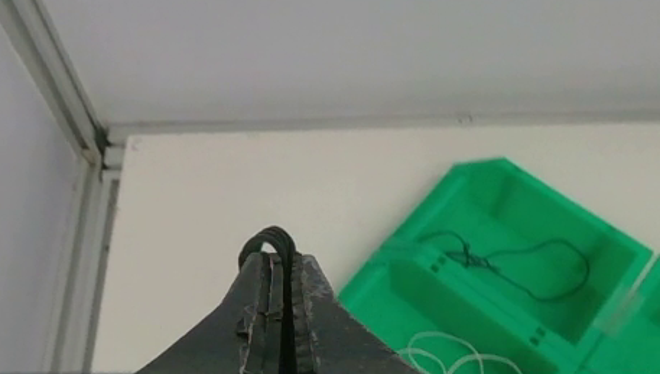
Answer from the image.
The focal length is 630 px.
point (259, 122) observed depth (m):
0.673
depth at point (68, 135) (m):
0.641
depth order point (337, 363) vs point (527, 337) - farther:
point (527, 337)
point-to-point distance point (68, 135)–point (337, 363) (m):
0.628
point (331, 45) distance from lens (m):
0.589
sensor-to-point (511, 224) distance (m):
0.584
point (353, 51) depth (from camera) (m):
0.598
